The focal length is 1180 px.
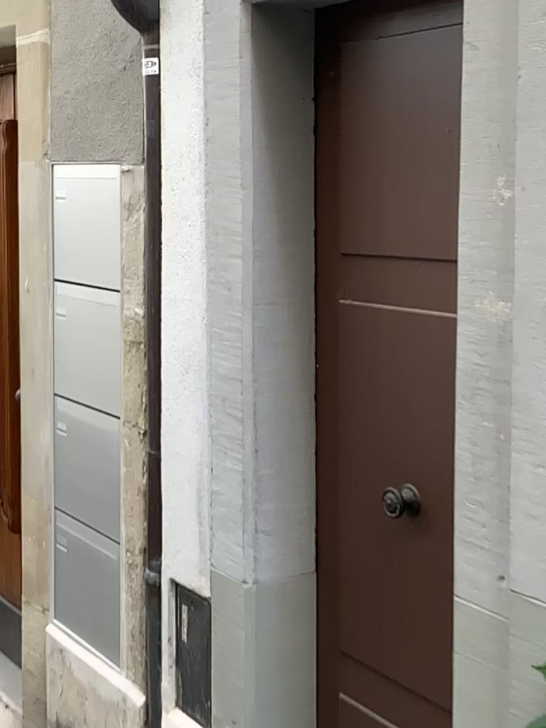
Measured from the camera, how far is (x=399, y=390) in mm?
2295

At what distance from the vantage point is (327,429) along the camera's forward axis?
2538mm

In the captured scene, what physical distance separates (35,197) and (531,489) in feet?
6.19

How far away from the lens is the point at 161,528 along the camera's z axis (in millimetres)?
2791

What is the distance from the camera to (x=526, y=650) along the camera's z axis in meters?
1.82

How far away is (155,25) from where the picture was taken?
2570mm

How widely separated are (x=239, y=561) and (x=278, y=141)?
873 mm

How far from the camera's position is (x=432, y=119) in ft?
7.00

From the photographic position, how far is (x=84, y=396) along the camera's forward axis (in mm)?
3125

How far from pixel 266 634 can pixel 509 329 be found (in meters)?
1.04

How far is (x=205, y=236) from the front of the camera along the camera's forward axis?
2.46 metres

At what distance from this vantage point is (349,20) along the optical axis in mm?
2356

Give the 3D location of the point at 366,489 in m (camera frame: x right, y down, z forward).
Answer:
(0.19, 0.25, 2.42)

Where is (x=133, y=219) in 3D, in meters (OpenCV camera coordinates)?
(-0.33, -0.34, 2.76)

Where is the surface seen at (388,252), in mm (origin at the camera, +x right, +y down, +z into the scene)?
(221, -214, 2280)
